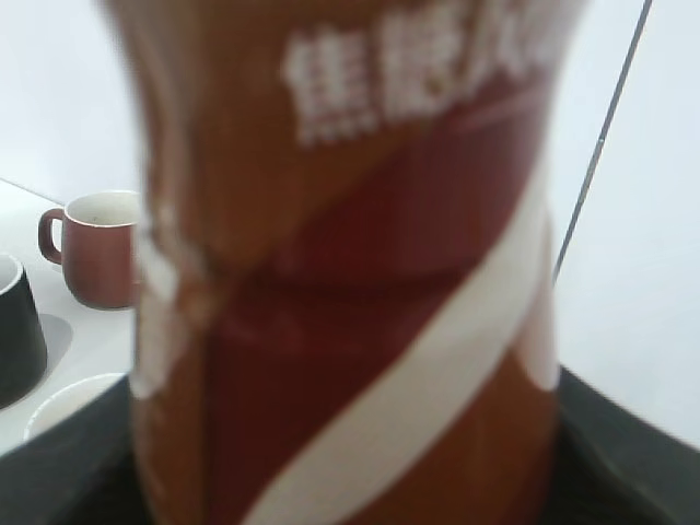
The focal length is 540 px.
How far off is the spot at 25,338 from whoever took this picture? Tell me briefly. That's 36.7 cm.
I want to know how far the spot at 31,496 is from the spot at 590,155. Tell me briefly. About 38.4 cm, straight-line.
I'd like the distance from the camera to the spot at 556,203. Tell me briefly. Its depth is about 40.2 cm.
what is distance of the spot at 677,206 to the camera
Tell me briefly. Estimated at 36.5 cm.
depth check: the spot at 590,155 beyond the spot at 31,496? Yes
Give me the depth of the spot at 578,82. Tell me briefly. 35.6 cm or so.
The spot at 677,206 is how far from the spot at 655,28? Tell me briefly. About 11.7 cm, straight-line.
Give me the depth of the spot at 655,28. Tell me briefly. Depth: 32.4 cm.
